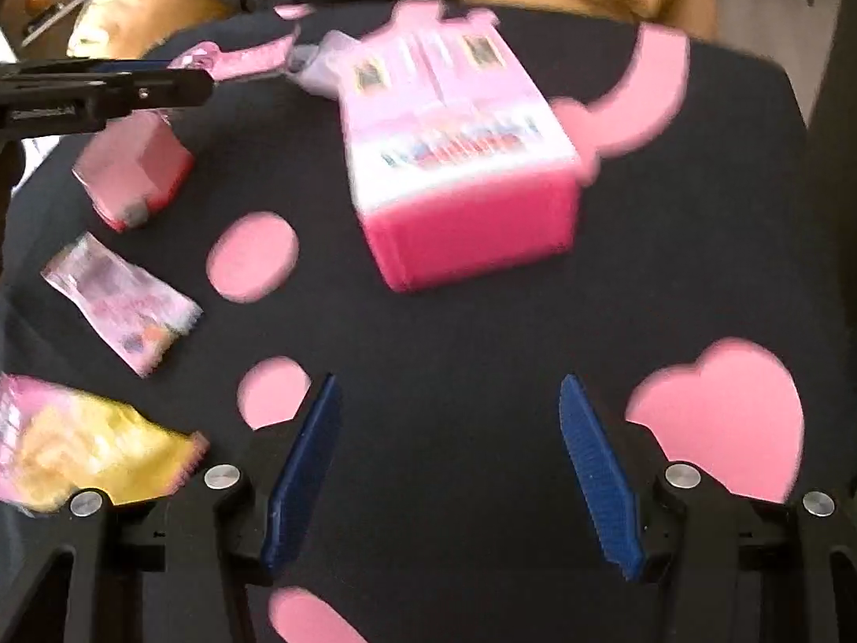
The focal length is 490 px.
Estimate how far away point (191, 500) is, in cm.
6.5
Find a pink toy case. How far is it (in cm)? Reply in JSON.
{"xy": [464, 166], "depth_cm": 15.0}
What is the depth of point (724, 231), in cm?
17.7
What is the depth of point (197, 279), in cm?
19.7
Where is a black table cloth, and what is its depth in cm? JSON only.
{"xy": [451, 546], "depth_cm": 12.4}
